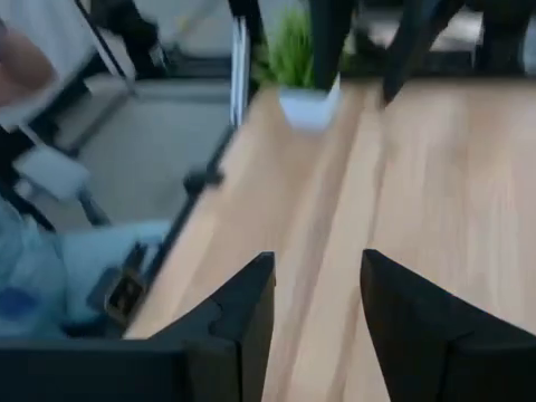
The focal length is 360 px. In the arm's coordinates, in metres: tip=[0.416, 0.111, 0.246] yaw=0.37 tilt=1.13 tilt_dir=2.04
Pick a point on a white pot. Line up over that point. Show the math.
White pot: pixel (308, 106)
Going straight down, the gripper lands: below the picture
Error right in the picture ≈ -0.011 m
Error up in the picture ≈ 0.361 m
Picture right, in the arm's axes = (cos(yaw), sin(yaw)) = (cos(0.37), sin(0.37)) = (0.932, 0.362)
Picture up, in the arm's axes = (-sin(yaw), cos(yaw)) = (-0.362, 0.932)
Move = error right × picture right + error up × picture up = -0.011 × (0.932, 0.362) + 0.361 × (-0.362, 0.932) = (-0.141, 0.332) m
Goal = tip + move = (0.416, 0.111) + (-0.141, 0.332) = (0.275, 0.443) m
Distance to move = √((-0.141)² + 0.332²) = 0.361 m
Lined up already (within 0.02 m)? 0.361 ≥ 0.02, so no
